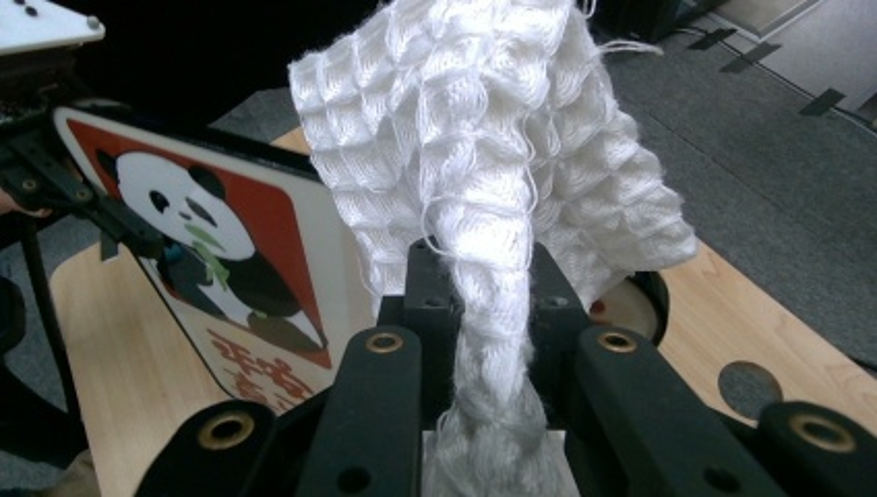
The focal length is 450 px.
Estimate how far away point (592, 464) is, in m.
0.069
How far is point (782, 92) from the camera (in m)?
1.353
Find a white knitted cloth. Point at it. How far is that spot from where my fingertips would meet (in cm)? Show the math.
Where the fingertips would meet: at (472, 274), depth ≈ 11.2 cm
White knitted cloth: at (470, 133), depth ≈ 8.3 cm
Forward = object depth − fingertip depth = 8.3 − 11.2 = -2.9 cm
Right of the fingertips ≈ -0.3 cm
Down from the fingertips ≈ -2.8 cm
Distance = √(forward² + right² + down²) = √((-2.9)² + (-0.3)² + (-2.8)²) = 4.0 cm
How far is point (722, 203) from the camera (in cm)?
119.4
